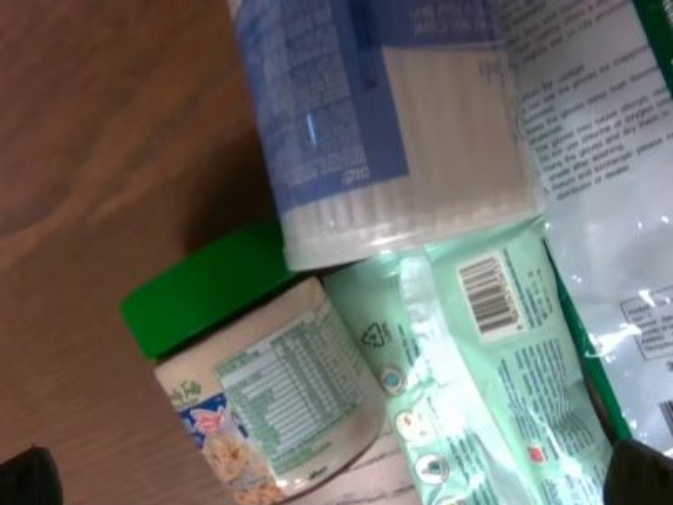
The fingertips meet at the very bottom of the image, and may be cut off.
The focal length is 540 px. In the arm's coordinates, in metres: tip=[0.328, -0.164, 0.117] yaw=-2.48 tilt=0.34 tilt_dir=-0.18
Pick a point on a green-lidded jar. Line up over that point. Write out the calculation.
Green-lidded jar: pixel (271, 386)
Spot straight below the gripper: (393, 341)
Offset right in the picture ~ -0.032 m
Offset up in the picture ~ -0.004 m
Picture right, in the arm's axes = (cos(yaw), sin(yaw)) = (cos(-2.48), sin(-2.48)) = (-0.789, -0.614)
Picture up, in the arm's axes = (-sin(yaw), cos(yaw)) = (0.614, -0.789)
Move = offset right * picture right + offset up * picture up = -0.032 * (-0.789, -0.614) + (-0.004) * (0.614, -0.789) = (0.023, 0.023) m
Goal = tip + move = (0.328, -0.164) + (0.023, 0.023) = (0.351, -0.141) m
Distance to move = sqrt(0.023**2 + 0.023**2) = 0.033 m
Lined up to begin with (within 0.02 m)? 0.033 >= 0.02, so no
